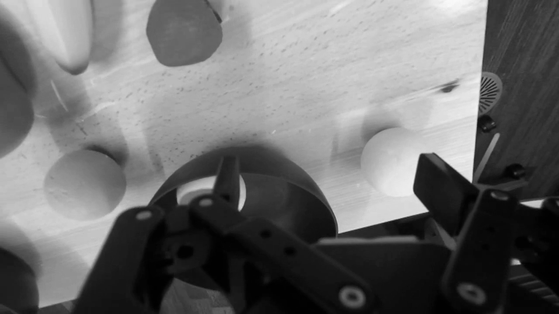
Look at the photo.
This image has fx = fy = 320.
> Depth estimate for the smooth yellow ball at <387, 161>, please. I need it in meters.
0.270
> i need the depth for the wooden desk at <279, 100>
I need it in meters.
0.270
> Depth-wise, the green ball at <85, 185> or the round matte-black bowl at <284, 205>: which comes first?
green ball
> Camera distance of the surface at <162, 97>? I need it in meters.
0.264
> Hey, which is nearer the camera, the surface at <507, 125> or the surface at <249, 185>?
surface at <249, 185>
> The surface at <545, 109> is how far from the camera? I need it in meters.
1.161
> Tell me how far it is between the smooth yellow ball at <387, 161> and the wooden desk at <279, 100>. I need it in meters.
0.104
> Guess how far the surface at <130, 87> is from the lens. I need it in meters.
0.258
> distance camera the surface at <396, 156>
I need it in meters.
0.267
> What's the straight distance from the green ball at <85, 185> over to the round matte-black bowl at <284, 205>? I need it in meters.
0.184
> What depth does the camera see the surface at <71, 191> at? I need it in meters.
0.261
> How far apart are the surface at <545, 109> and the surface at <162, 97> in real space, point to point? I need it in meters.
1.390
